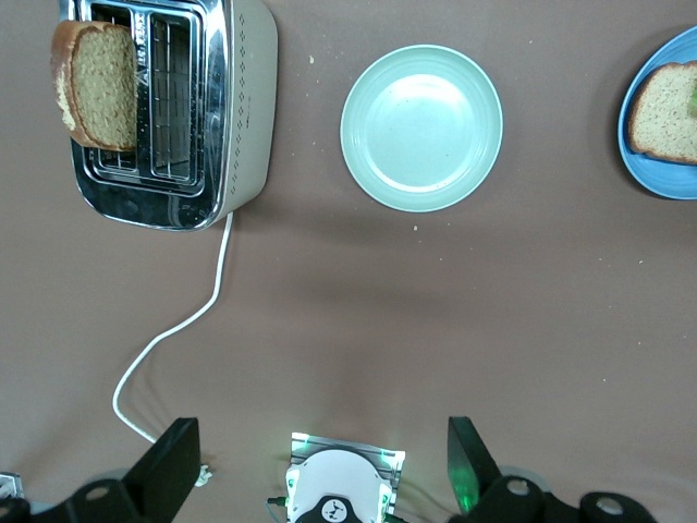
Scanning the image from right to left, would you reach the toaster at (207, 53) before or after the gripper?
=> After.
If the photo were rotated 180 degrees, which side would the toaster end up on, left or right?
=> Right.
